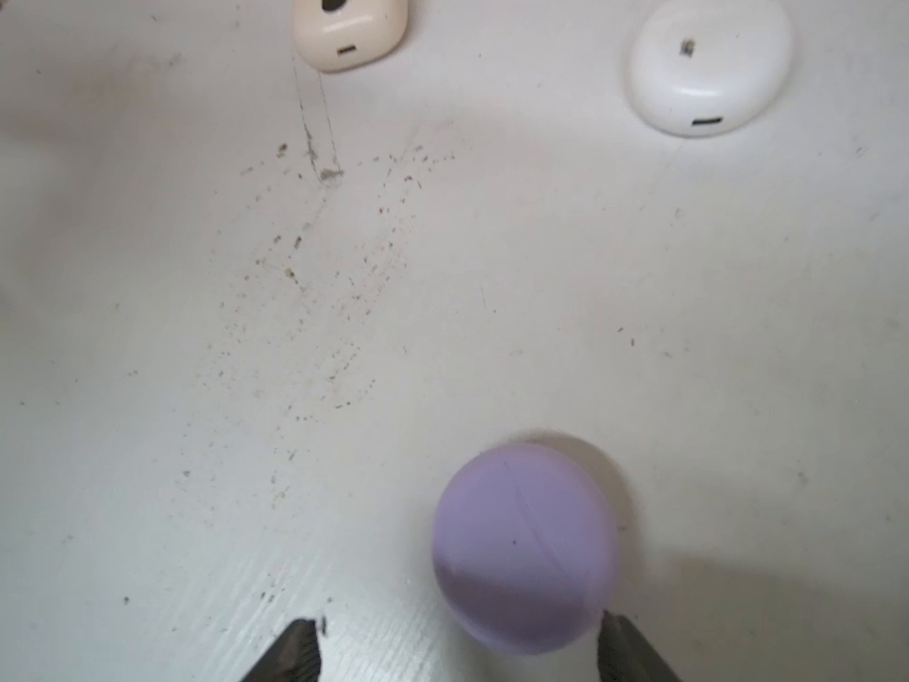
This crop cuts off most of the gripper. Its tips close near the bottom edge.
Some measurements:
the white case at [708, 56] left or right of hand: right
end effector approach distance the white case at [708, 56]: 115 mm
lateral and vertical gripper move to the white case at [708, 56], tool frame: 81 mm right / 111 mm up
